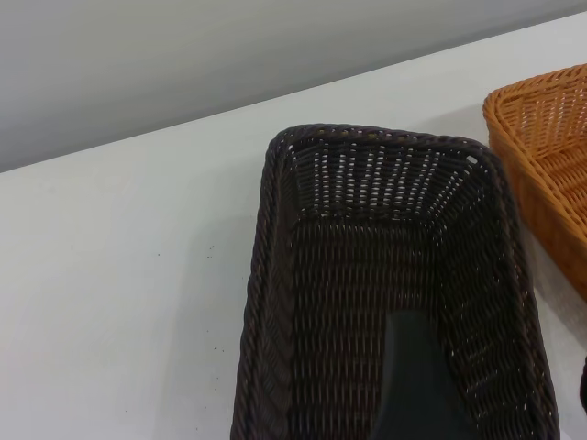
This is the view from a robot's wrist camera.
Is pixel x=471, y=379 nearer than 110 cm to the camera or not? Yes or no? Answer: Yes
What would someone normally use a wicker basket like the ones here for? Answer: It is normally used for holding or carrying things such as bread, fruit or household items.
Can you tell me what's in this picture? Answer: An empty dark woven basket sits on a white surface, with part of a lighter orange-brown basket at the right edge.
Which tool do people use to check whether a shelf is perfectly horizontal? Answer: A spirit level
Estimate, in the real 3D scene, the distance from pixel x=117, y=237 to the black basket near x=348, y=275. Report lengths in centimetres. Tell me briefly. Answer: Somewhere around 21.7 cm.
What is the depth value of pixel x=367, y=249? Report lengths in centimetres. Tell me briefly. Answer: Looks like 52.4 cm.
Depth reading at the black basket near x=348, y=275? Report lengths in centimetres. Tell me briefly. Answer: Close to 50.6 cm.
